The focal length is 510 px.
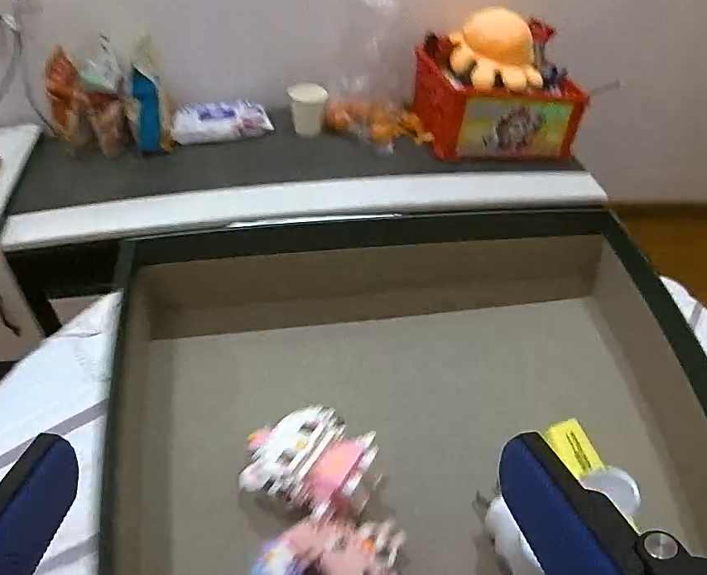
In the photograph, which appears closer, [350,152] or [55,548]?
[55,548]

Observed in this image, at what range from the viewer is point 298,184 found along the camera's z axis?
89.3cm

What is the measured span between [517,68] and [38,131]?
1017mm

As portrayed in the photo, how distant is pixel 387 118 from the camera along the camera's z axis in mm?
1030

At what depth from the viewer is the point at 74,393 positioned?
23.5 cm

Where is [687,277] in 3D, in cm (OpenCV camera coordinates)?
(113.3, -3.3, 145.2)

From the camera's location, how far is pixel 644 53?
1132 mm

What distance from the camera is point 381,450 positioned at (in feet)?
0.766

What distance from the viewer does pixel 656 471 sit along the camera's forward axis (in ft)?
0.762

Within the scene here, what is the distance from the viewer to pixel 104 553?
0.470 feet

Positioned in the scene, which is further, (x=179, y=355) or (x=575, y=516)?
(x=179, y=355)

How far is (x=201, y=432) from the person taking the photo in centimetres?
22.9

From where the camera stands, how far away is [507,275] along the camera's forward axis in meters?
0.302

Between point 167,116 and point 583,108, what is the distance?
862 millimetres

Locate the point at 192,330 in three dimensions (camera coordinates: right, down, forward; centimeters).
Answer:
(-8.7, 2.3, 26.6)

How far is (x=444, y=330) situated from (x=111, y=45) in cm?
92.3

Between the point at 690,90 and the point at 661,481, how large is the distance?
153.3 cm

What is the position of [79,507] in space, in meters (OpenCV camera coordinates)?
(-0.124, 0.103, 0.195)

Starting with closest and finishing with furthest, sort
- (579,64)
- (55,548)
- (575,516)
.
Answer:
(575,516) → (55,548) → (579,64)

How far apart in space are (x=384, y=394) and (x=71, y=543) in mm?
169

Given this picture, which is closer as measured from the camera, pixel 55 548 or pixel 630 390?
pixel 55 548

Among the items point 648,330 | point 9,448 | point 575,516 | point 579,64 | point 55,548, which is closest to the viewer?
point 575,516
